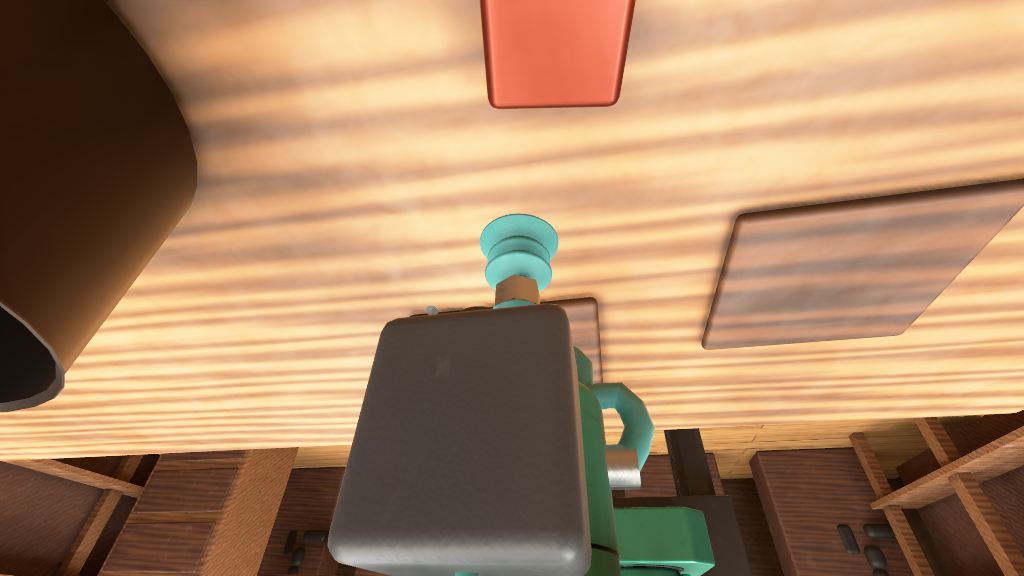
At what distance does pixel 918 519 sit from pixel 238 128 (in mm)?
5180

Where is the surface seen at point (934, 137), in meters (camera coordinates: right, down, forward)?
(0.252, -0.090, 0.253)

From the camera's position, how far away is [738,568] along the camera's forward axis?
904mm

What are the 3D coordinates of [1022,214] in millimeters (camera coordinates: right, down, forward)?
(358, -51, 297)

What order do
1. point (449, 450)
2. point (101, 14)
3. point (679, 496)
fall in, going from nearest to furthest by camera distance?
point (449, 450) < point (101, 14) < point (679, 496)

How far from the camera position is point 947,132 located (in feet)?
0.822

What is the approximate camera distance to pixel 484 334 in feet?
0.215

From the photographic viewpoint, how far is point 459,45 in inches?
8.63

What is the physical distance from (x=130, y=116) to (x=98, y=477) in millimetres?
3372

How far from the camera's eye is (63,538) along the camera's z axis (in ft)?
7.918

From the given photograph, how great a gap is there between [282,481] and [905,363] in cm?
345.4

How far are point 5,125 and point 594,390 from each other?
9.37 inches

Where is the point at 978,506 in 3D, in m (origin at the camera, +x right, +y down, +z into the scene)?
(2.186, 1.024, 1.990)

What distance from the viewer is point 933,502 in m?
2.547

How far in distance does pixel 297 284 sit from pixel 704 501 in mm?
1020

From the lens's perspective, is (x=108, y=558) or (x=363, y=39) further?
(x=108, y=558)

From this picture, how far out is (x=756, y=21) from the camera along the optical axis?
20.8cm

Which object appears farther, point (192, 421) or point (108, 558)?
point (108, 558)

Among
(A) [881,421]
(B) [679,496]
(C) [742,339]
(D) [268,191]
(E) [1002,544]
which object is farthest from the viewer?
(A) [881,421]

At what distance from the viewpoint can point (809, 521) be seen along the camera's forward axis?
2.888 metres

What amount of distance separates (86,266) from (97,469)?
11.647ft

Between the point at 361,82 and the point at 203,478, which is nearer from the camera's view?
the point at 361,82

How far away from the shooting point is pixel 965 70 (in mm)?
223
